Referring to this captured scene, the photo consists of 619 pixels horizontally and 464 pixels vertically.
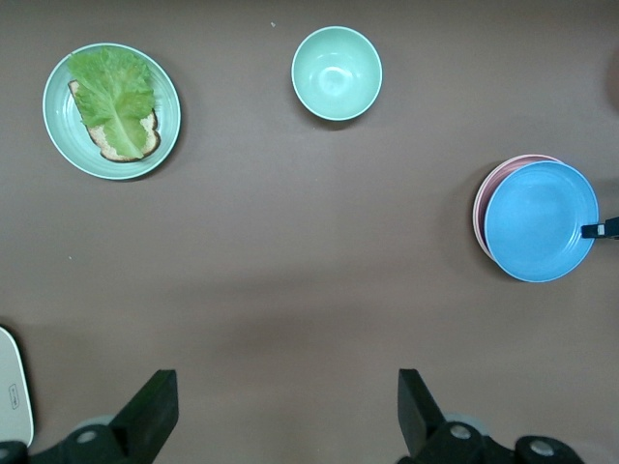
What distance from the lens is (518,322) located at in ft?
2.21

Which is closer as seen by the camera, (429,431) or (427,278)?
(429,431)

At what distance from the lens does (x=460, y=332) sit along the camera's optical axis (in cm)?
66.6

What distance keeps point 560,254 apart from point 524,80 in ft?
0.99

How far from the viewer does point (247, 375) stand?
647 millimetres

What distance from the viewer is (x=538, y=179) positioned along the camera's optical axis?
2.077 ft

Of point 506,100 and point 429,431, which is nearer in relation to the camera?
point 429,431

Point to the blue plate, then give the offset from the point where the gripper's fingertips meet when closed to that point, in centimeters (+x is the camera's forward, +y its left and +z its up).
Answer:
[539, 220], offset (47.9, -40.2, 8.9)

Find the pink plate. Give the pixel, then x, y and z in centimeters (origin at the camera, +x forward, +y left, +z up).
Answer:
(483, 198), at (62.4, -28.5, 6.3)

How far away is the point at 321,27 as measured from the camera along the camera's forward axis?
0.59 m

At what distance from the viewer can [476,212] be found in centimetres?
62.4

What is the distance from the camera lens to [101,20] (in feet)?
1.86

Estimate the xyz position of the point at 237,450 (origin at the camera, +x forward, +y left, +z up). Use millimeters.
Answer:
(663, 134, -383)

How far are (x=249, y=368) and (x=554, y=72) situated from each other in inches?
28.42

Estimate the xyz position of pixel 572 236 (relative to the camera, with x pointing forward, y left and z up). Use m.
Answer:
(0.643, -0.449, 0.000)

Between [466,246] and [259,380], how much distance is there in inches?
16.84

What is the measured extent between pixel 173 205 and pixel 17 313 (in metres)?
0.31

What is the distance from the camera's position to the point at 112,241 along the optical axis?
1.989 feet

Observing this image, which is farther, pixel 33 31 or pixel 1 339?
pixel 1 339
